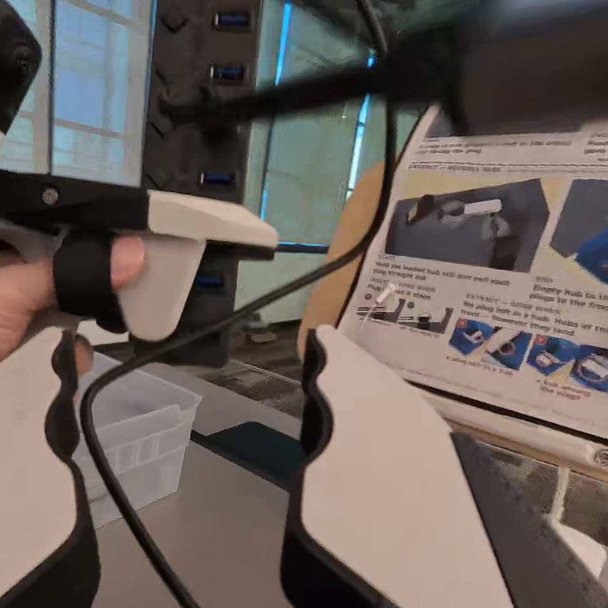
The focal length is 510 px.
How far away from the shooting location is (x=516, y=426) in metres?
0.399

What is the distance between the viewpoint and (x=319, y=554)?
2.69 inches

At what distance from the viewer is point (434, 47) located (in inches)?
4.18

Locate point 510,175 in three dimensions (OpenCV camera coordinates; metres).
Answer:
(0.161, -0.101, 0.489)

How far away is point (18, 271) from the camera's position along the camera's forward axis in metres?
0.181

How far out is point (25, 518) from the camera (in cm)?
6.4

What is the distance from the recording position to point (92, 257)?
0.600 ft

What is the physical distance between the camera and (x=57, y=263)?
0.582 feet

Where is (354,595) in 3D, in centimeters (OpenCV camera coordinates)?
(0.6, 3.8, 6.5)

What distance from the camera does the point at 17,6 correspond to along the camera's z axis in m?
2.658

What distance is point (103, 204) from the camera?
0.611 feet
